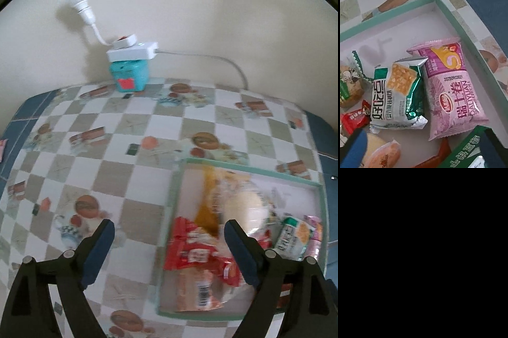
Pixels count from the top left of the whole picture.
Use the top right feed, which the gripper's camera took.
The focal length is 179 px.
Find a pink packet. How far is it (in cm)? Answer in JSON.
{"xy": [450, 87], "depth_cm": 16.4}
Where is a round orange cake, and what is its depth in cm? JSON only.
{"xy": [381, 156], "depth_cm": 15.3}
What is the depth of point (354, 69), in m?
0.21
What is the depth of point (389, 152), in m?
0.16
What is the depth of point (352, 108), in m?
0.19
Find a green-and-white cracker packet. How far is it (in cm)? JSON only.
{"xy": [398, 95], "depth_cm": 16.3}
